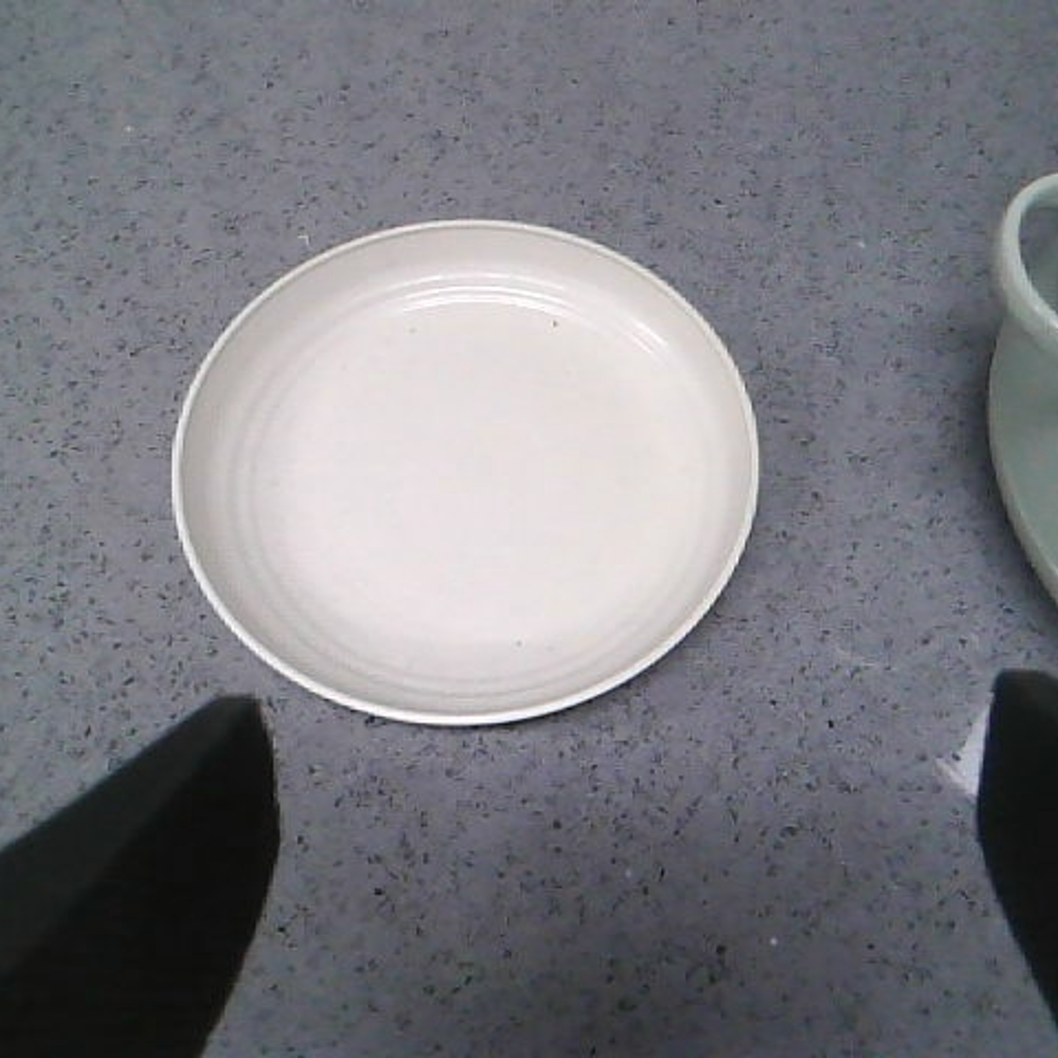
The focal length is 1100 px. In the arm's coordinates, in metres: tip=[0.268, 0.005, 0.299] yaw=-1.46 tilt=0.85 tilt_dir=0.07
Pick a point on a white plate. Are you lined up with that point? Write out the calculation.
White plate: at (466, 483)
Going straight down, the gripper lands at: (567, 936)
Offset right in the picture: about -0.039 m
Offset up in the picture: about 0.146 m
Picture right, in the arm's axes = (cos(yaw), sin(yaw)) = (cos(-1.46), sin(-1.46)) = (0.111, -0.994)
Picture up, in the arm's axes = (-sin(yaw), cos(yaw)) = (0.994, 0.111)
Move = offset right * picture right + offset up * picture up = -0.039 * (0.111, -0.994) + 0.146 * (0.994, 0.111) = (0.141, 0.055) m
New position = tip + move = (0.268, 0.005) + (0.141, 0.055) = (0.409, 0.060) m
Distance to move = sqrt(0.141^2 + 0.055^2) = 0.151 m
Lined up (within 0.02 m)? 0.151 >= 0.02, so no
